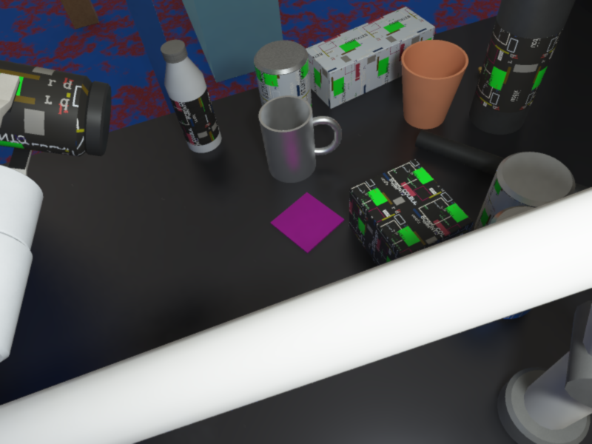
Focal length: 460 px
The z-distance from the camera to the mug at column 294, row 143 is 57.0cm.
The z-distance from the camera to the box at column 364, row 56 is 66.9cm.
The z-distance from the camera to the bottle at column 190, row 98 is 59.7cm.
